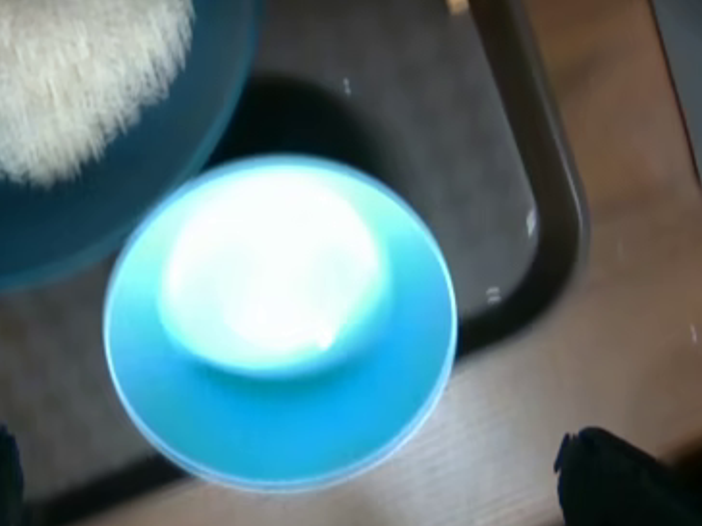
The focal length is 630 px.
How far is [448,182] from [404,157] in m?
0.021

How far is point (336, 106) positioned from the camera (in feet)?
0.784

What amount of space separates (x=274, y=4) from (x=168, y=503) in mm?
217

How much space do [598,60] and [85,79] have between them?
19.7 centimetres

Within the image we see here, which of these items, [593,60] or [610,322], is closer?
[593,60]

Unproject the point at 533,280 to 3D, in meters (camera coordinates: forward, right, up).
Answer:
(0.273, 0.076, -0.007)

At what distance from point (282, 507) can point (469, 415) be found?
0.095 metres

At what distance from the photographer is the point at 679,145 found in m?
0.270

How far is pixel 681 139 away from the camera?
27.0 centimetres

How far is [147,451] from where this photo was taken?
0.879 ft

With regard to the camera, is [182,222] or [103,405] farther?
[103,405]

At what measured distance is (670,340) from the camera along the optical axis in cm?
29.7

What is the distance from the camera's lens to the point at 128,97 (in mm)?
219

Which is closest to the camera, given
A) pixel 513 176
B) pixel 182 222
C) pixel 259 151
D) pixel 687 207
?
pixel 182 222

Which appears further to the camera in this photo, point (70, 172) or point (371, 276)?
point (371, 276)

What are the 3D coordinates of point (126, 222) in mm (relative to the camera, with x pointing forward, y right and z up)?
(202, -75, 14)

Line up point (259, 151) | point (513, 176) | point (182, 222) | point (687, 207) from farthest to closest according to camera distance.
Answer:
point (687, 207) > point (513, 176) > point (259, 151) > point (182, 222)

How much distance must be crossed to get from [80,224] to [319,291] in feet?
0.316

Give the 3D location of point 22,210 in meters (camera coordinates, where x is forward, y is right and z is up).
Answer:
(0.215, -0.119, 0.019)

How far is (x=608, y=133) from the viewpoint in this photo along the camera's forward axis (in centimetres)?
26.4

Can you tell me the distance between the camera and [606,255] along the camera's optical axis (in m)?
0.279

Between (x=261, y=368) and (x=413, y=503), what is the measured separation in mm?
102

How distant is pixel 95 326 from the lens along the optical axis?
9.75 inches
